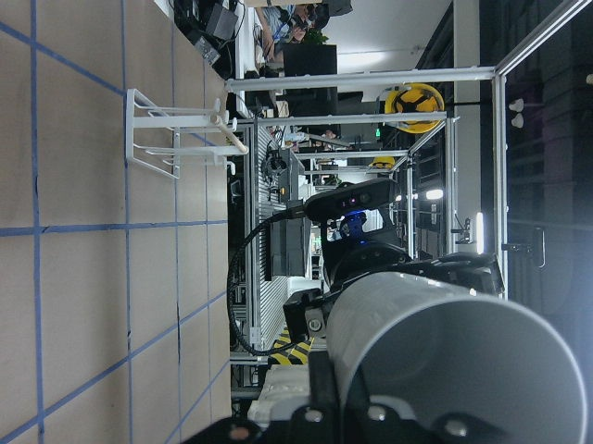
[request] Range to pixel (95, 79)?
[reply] Around 27.1 inches.
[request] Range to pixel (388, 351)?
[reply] Around 7.9 inches.
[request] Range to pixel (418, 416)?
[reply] Around 7.2 inches.
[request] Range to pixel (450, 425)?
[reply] Around 4.1 inches.
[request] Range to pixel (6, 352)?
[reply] Around 19.5 inches.
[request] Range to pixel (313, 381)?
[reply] Around 5.3 inches.
